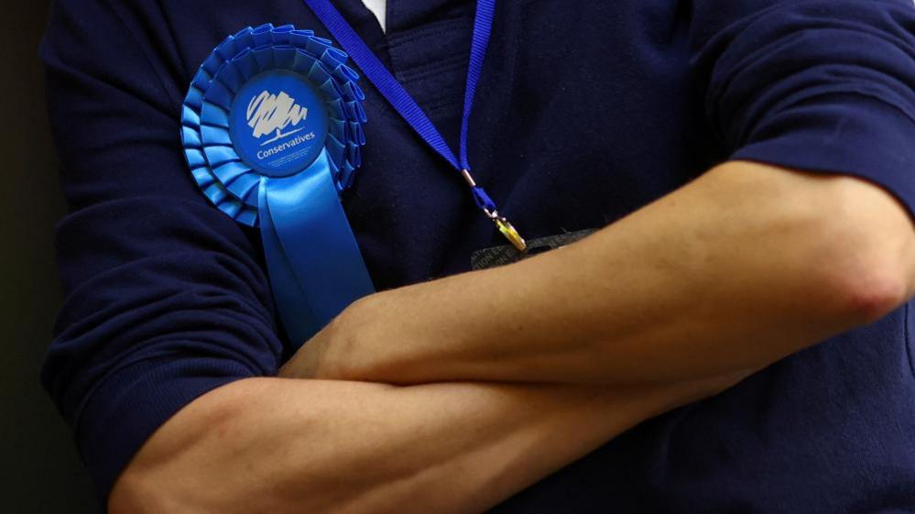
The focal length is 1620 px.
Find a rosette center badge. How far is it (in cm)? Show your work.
Location: (278, 124)
Opposite edges: (273, 72), (283, 176)
Size in pixels = √((283 - 273)² + (176 - 72)²) = 104 px
Physical size ≈ 5.3 cm
Distance = focal length × physical size / size in pixels = 1620 × 5.3 / 104 = 82.6 cm
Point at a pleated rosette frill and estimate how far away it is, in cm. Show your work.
Location: (223, 90)
Opposite edges: (190, 169), (344, 53)
Size in pixels = √((344 - 190)² + (169 - 53)²) = 193 px
Physical size ≈ 9.8 cm
Distance = focal length × physical size / size in pixels = 1620 × 9.8 / 193 = 82.3 cm
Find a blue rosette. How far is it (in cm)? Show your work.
Location: (283, 161)
Opposite edges: (250, 29), (321, 326)
Size in pixels = √((321 - 250)² + (326 - 29)²) = 305 px
Physical size ≈ 15.5 cm
Distance = focal length × physical size / size in pixels = 1620 × 15.5 / 305 = 82.3 cm
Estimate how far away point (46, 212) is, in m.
0.94
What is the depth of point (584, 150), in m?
0.78
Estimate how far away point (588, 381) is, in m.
0.72
